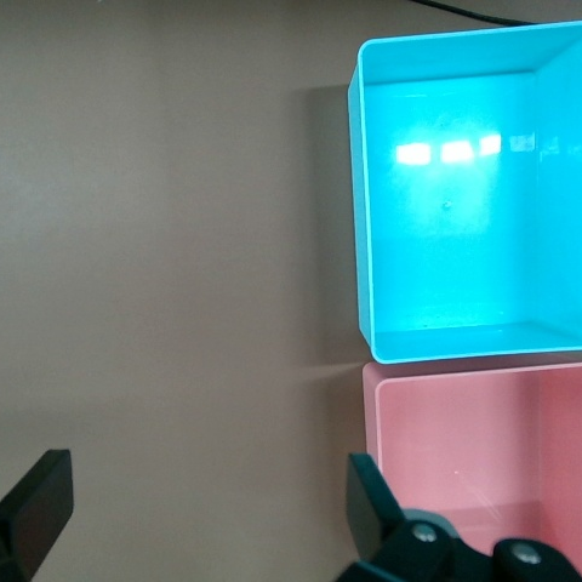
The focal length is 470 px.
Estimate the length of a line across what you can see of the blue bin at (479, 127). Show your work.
Physical span ≈ 32.3 cm
Opposite edges: (478, 32), (494, 354)
Span in the image = √((494 - 478)² + (354 - 32)²) = 322 px
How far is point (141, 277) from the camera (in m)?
0.579
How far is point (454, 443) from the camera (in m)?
0.596
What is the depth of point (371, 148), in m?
0.559
